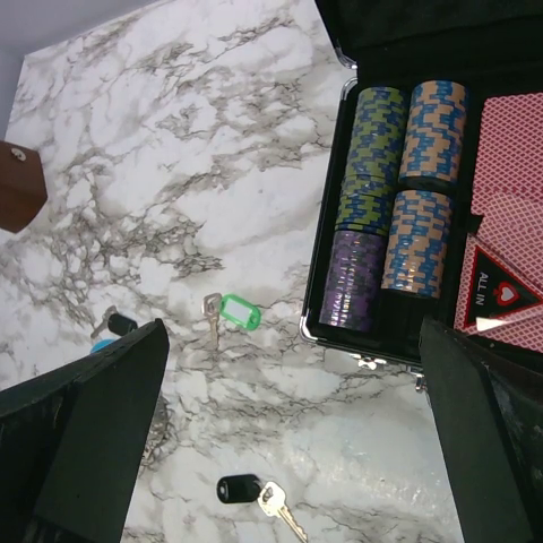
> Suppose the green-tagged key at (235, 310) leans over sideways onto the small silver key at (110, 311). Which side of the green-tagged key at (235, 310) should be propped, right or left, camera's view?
Left
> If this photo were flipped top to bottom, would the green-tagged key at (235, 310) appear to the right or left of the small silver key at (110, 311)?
Right
